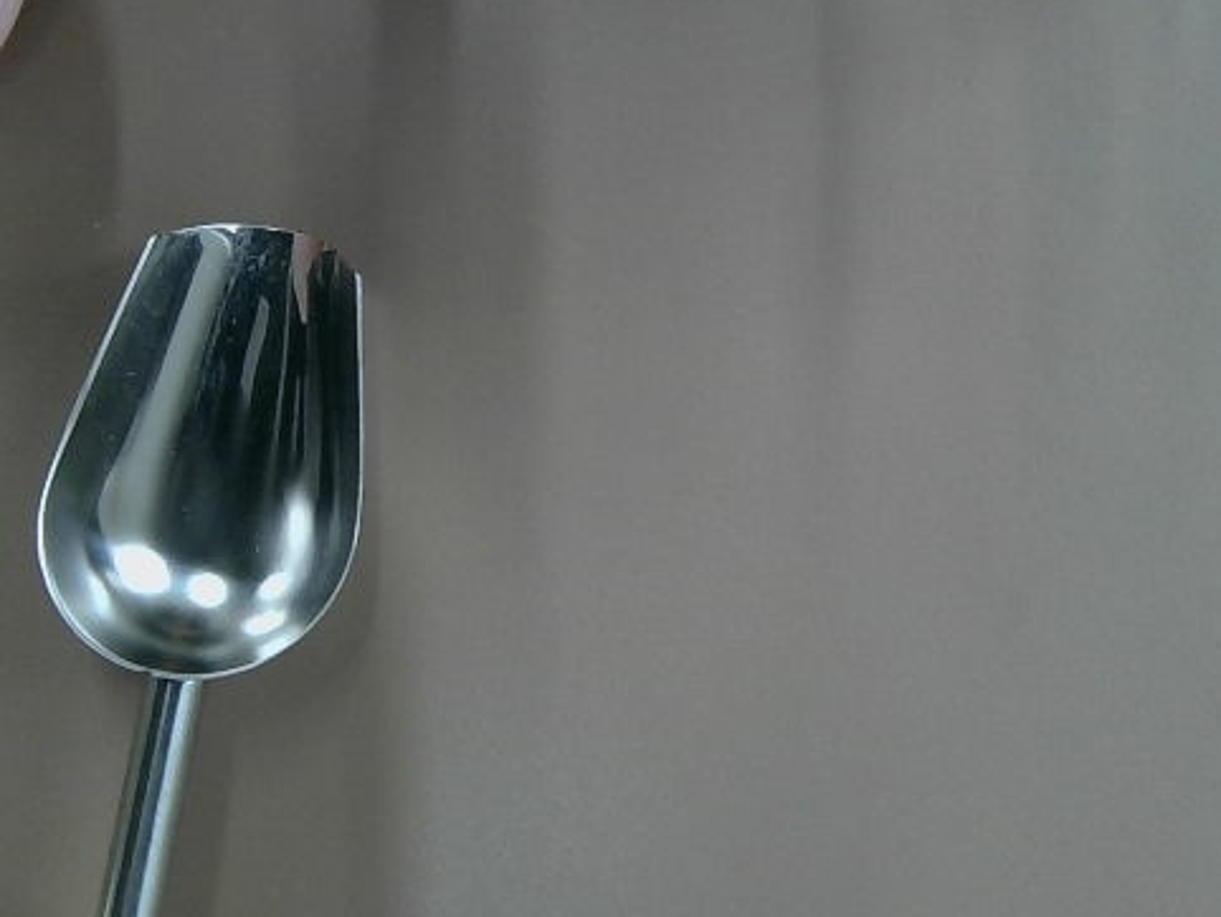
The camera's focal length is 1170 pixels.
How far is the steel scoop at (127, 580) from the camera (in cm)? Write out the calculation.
Physical size ≈ 8.2 cm
Opposite edges: (39, 544), (290, 646)
Size in the image = √((290 − 39)² + (646 − 544)²) = 271 px
Depth = focal length × physical size ÷ size in the image = 1170 × 8.2 ÷ 271 = 35.4 cm
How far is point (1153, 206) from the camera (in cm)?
39.8
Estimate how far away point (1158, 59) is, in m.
0.396
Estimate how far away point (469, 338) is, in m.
0.398
